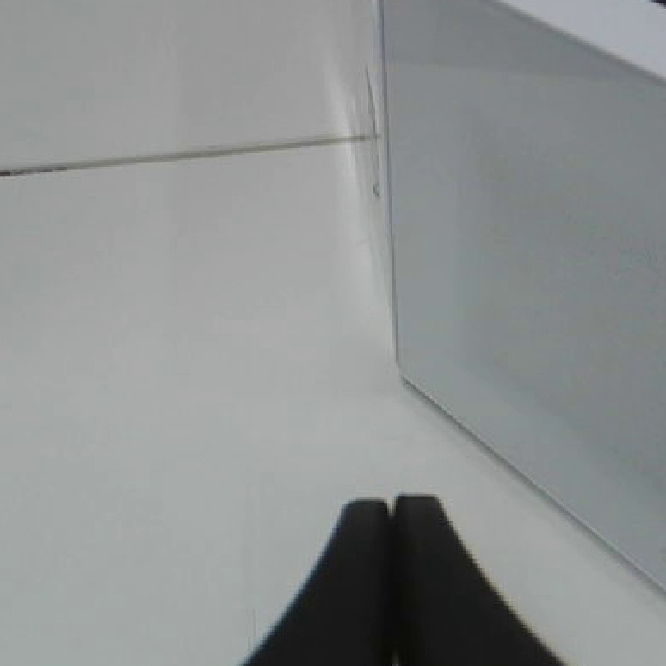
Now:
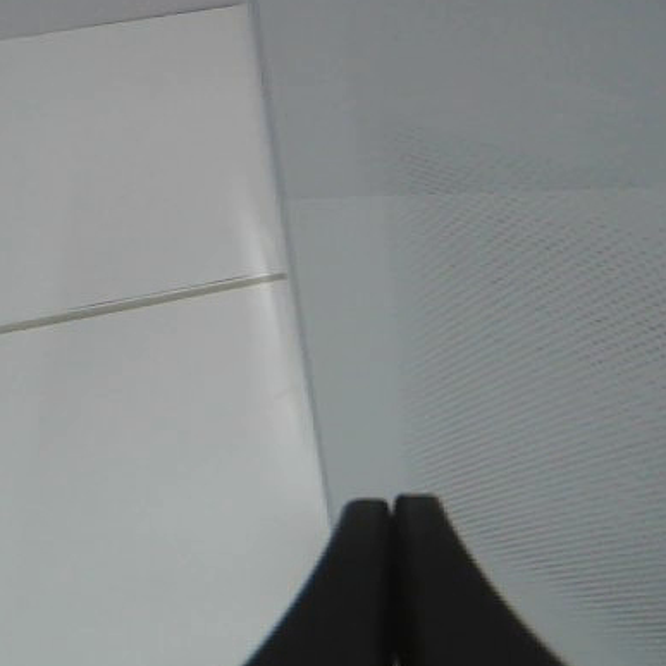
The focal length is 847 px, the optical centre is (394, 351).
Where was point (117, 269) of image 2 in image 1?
[224, 114]
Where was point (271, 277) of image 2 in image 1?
[353, 138]
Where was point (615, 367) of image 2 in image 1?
[599, 288]
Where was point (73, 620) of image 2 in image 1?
[206, 400]
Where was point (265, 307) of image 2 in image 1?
[348, 165]
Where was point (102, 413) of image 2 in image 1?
[218, 245]
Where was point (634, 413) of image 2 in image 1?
[607, 318]
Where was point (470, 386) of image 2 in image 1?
[507, 282]
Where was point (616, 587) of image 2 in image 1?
[586, 421]
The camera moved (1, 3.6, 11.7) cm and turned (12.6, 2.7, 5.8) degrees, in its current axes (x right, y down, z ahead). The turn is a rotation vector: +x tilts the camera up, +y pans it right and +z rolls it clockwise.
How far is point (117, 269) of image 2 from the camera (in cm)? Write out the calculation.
Match in image 1: (224, 114)
Lens distortion: small
Corrected for the turn = (224, 114) rotated by (-12.6, -2.7, -5.8) degrees = (175, 324)
Disparity in x = 175 − 117 = 58 px
Pixels from centre = 175 − 394 = -219 px
Depth = (focal length × move right − pixels from centre × move ahead) ÷ disparity = (847 × 1 − (-219) × 11.7) ÷ 58 = (847 − (-2562.3)) ÷ 58 = 3409.3 ÷ 58 = 58.8 cm
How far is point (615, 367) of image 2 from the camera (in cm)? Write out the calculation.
Match in image 1: (599, 288)
Lens distortion: small
Corrected for the turn = (599, 288) rotated by (-12.6, -2.7, -5.8) degrees = (560, 456)
Disparity in y = 456 − 367 = 89 px
Pixels from centre = 456 − 351 = 105 px
Depth = (focal length × move down − pixels from centre × move ahead) ÷ disparity = (847 × 3.6 − 105 × 11.7) ÷ 89 = (3049.2 − 1228.5) ÷ 89 = 1820.7 ÷ 89 = 20.5 cm
